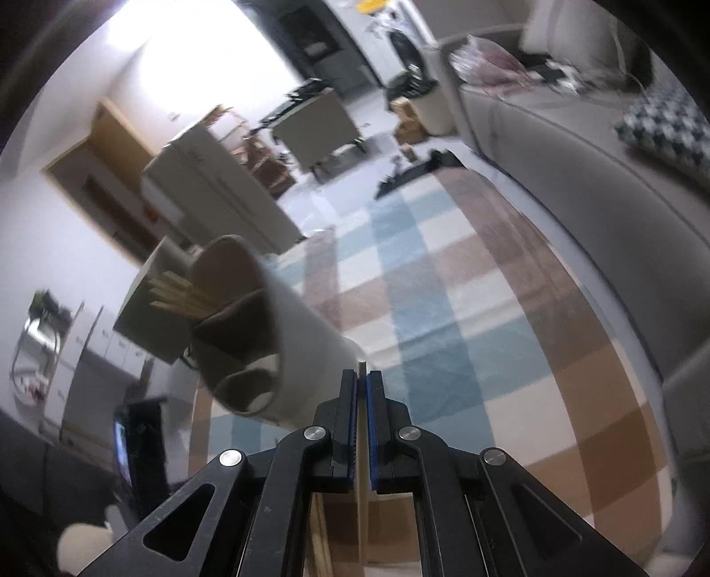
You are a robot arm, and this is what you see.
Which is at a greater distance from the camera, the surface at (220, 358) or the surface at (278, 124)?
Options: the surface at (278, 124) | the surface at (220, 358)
the surface at (278, 124)

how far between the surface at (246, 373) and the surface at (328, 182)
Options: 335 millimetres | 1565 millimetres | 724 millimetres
1565 millimetres

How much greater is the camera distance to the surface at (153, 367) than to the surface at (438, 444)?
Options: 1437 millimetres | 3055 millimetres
1437 millimetres

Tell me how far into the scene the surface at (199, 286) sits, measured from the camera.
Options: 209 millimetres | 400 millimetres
209 millimetres

